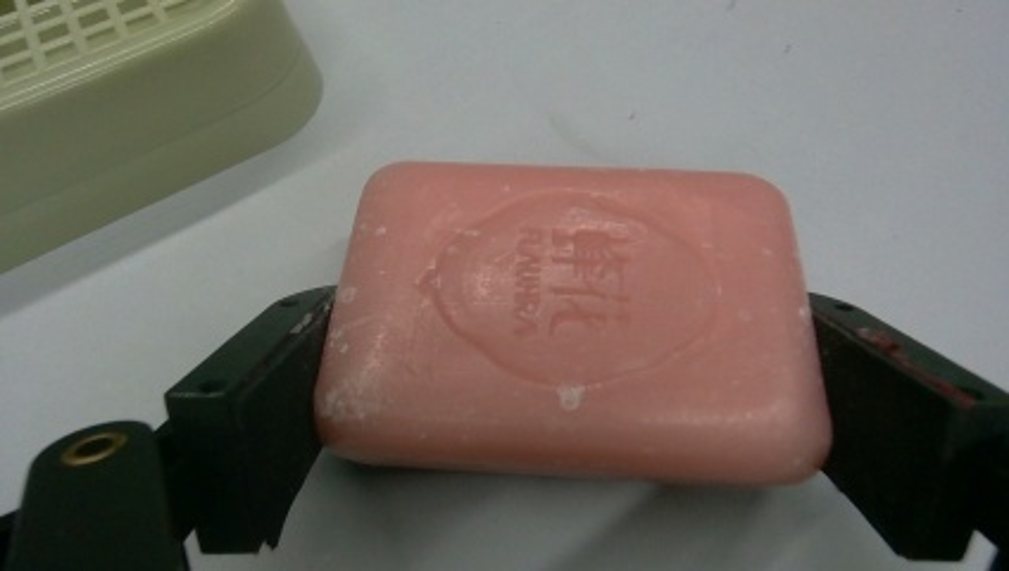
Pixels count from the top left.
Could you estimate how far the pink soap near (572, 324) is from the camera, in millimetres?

73 mm.

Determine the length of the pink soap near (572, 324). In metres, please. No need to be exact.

0.07 m.

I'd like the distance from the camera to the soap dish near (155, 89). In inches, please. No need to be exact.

4 in.

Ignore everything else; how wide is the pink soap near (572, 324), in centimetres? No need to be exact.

5 cm.

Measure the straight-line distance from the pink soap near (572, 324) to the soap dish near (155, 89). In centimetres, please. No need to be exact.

10 cm.

